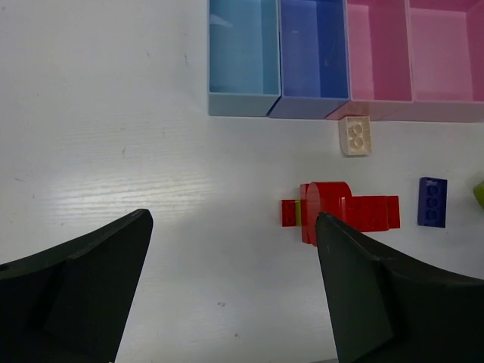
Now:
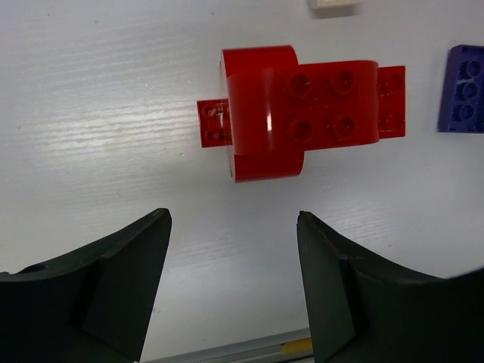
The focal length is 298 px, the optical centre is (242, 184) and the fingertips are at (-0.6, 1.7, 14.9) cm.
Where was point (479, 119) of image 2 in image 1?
[442, 219]
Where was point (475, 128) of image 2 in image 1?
[439, 225]
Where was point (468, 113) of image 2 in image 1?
[434, 215]
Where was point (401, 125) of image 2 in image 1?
[398, 222]
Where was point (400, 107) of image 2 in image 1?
[397, 214]
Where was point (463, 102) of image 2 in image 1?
[431, 208]
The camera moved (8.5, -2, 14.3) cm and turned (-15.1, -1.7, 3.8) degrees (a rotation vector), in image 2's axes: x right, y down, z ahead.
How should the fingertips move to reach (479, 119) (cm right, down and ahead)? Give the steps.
Match in image 1: (442, 219)
Lens distortion: small
Corrected for the turn = (442, 219) rotated by (15.1, 1.7, -3.8) degrees = (456, 126)
Parallax in x = 456 − 479 = -23 px
Pixels from centre = 456 − 242 = 214 px
Depth = (focal length × move right − pixels from centre × move ahead) / parallax = (298 × 8.5 − 214 × 14.3) / (-23) = (2533 − 3060.2) / (-23) = -527.2 / (-23) = 22.9 cm
Right of the camera ≈ 18.5 cm
Down from the camera ≈ -5.1 cm
From the fingertips = (right, down, depth) − fingertips = (18.5, -5.1, 22.9) − (-0.6, 1.7, 14.9) = (19.1, -6.8, 8.0) cm
Is that point where the fingertips would close? no
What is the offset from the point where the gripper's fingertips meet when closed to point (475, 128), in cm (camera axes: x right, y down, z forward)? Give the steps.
Match in image 1: (439, 225)
Lens distortion: small
Corrected for the turn = (439, 225) rotated by (15.1, 1.7, -3.8) degrees = (453, 132)
Parallax in x = 453 − 475 = -22 px
Pixels from centre = 453 − 242 = 211 px
Depth = (focal length × move right − pixels from centre × move ahead) / parallax = (298 × 8.5 − 211 × 14.3) / (-22) = (2533 − 3017.3) / (-22) = -484.3 / (-22) = 22.0 cm
Right of the camera ≈ 17.5 cm
Down from the camera ≈ -4.1 cm
From the fingertips = (right, down, depth) − fingertips = (17.5, -4.1, 22.0) − (-0.6, 1.7, 14.9) = (18.1, -5.8, 7.1) cm
Is that point where the fingertips would close? no
